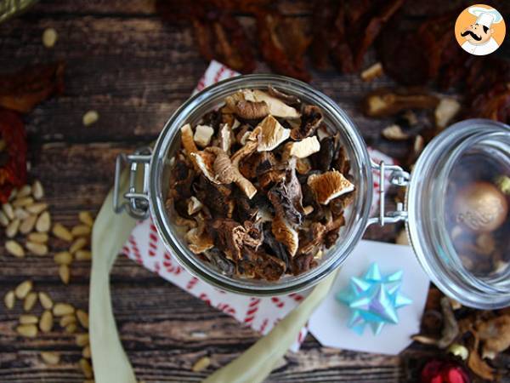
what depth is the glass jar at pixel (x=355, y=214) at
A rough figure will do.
407 millimetres

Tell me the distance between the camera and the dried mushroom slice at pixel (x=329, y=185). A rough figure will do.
375 millimetres

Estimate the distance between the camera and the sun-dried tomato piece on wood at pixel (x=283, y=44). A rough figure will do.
478 millimetres

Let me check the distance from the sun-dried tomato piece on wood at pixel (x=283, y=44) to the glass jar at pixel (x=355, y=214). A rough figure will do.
121 millimetres

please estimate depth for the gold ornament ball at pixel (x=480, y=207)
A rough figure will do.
449 millimetres

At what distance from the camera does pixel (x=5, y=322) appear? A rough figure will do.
480 millimetres

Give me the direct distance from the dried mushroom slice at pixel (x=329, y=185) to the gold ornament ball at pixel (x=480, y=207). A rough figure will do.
113 millimetres

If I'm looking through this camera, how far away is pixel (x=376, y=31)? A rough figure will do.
471 millimetres

